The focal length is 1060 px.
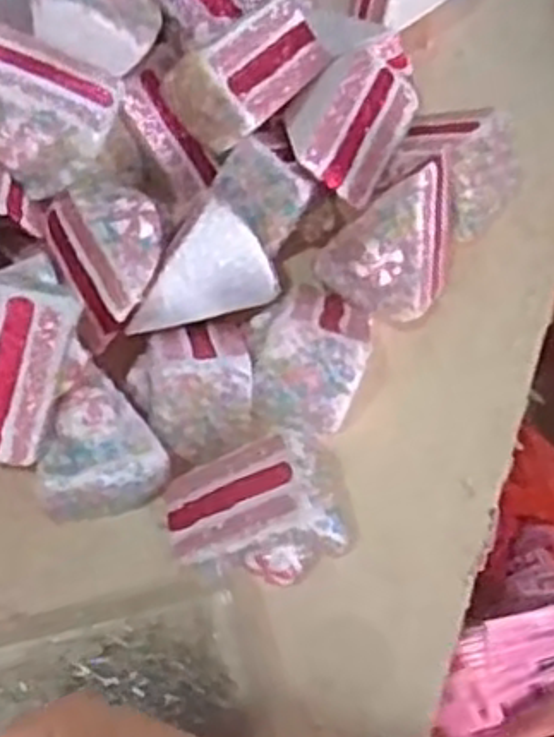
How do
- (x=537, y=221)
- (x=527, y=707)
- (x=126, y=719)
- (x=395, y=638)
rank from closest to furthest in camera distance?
(x=126, y=719) → (x=395, y=638) → (x=527, y=707) → (x=537, y=221)

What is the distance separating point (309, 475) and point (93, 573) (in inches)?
5.20

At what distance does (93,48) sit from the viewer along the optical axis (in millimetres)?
584

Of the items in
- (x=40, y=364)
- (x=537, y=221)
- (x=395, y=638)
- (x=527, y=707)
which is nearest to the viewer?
(x=40, y=364)

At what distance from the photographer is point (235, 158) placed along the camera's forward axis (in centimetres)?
63.2

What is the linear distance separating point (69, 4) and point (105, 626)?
0.341 meters

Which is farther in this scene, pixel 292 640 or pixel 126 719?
pixel 292 640

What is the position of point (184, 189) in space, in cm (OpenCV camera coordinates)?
(-6.0, -11.5, 67.9)

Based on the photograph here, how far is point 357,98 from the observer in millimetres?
627

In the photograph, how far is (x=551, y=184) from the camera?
0.734m

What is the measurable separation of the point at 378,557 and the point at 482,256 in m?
0.223

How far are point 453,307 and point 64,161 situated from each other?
10.16 inches

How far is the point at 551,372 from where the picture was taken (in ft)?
4.612

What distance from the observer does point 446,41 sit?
2.522 ft

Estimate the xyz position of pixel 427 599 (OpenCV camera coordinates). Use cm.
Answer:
(8.0, 12.5, 58.6)

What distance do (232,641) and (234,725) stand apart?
40mm

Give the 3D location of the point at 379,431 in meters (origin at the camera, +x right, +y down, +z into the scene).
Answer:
(0.058, 0.037, 0.626)

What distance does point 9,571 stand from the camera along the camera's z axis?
1.840 ft

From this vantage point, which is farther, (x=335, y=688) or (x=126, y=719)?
(x=335, y=688)

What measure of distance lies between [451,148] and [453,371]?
13.2cm

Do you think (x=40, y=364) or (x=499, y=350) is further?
(x=499, y=350)

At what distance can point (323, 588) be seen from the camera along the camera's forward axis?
0.579 meters

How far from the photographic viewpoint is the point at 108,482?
53.5 centimetres
